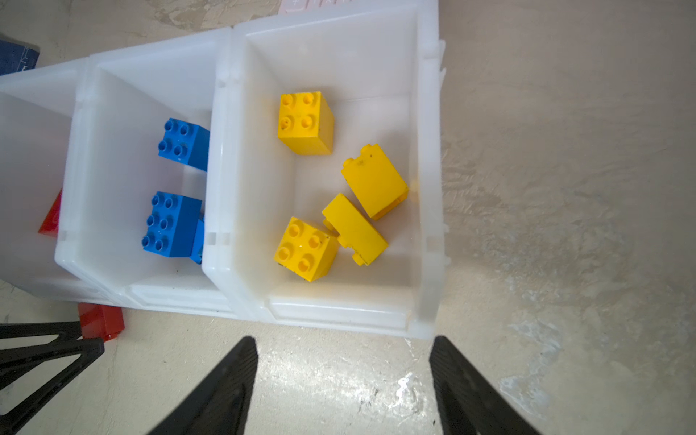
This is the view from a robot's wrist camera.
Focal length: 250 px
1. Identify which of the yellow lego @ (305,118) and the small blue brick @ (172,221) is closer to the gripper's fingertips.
yellow lego
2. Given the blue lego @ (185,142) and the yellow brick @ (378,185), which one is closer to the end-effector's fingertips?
yellow brick
